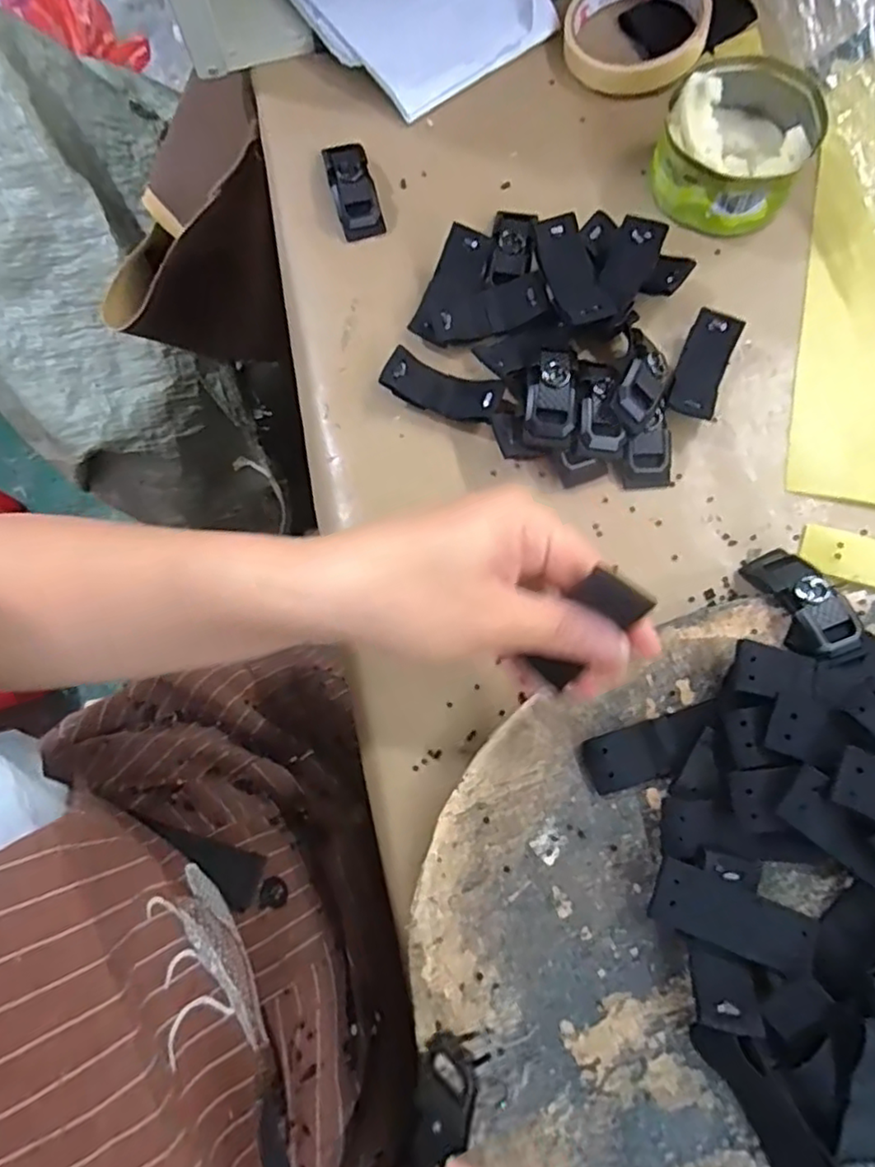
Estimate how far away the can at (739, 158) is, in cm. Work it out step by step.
Endpoints: (739, 55), (738, 236)
Actual size ~ 10.4 cm
Size in pixels = sqrt((739 - 738)**2 + (236 - 55)**2) = 181 px
Focal length ~ 650 px
Distance = focal length * actual size / size in pixels = 650 * 10.4 / 181 = 37.3 cm
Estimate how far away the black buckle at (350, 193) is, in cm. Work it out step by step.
Endpoints: (339, 145), (366, 239)
Actual size ~ 5.9 cm
Size in pixels = sqrt((366 - 339)**2 + (239 - 145)**2) = 98 px
Distance = focal length * actual size / size in pixels = 650 * 5.9 / 98 = 39.1 cm
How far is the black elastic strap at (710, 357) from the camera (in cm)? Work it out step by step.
Endpoints: (723, 313), (686, 417)
Actual size ~ 6.0 cm
Size in pixels = sqrt((723 - 686)**2 + (417 - 313)**2) = 110 px
Distance = focal length * actual size / size in pixels = 650 * 6.0 / 110 = 35.5 cm
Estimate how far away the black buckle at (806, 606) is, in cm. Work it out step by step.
Endpoints: (768, 551), (844, 661)
Actual size ~ 6.4 cm
Size in pixels = sqrt((844 - 768)**2 + (661 - 551)**2) = 134 px
Distance = focal length * actual size / size in pixels = 650 * 6.4 / 134 = 31.0 cm
